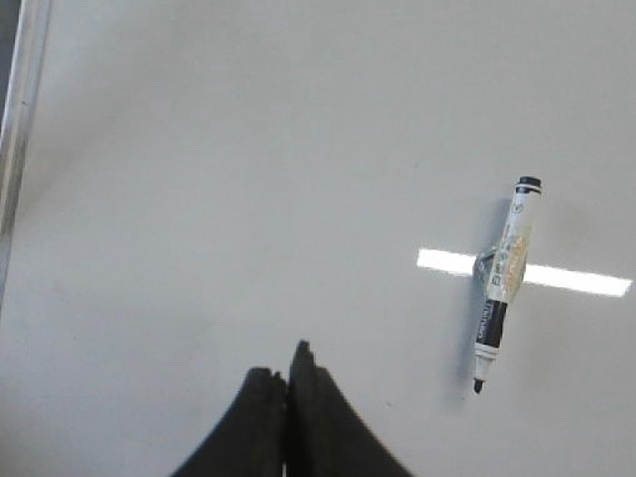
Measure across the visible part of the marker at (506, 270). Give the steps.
Actual span ≈ 12.6 cm
Edge pixels: (473, 377), (535, 179)
Span in pixels = √((535 − 473)² + (377 − 179)²) = 207 px
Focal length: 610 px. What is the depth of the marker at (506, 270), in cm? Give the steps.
Distance from the camera = focal length × actual span / span in pixels = 610 × 12.6 / 207 = 37.1 cm
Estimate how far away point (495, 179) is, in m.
0.398
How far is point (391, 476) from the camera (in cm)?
8.2
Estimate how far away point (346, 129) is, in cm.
40.9
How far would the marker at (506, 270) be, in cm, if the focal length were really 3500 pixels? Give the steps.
Distance from the camera = focal length × actual span / span in pixels = 3500 × 12.6 / 207 = 213.0 cm
